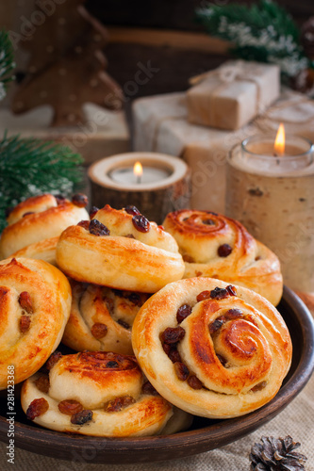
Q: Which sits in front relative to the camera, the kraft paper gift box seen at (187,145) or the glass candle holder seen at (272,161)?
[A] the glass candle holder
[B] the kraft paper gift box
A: A
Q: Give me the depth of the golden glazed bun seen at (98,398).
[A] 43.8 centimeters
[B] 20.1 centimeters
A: A
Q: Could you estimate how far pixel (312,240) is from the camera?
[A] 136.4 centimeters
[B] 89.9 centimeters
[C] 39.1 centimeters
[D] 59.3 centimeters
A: D
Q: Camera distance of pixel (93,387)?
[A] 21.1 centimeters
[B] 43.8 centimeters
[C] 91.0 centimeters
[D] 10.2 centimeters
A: B
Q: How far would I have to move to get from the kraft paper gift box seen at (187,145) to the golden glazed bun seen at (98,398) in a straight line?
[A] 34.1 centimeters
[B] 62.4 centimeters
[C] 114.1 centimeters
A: A
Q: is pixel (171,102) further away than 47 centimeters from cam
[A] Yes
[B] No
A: A
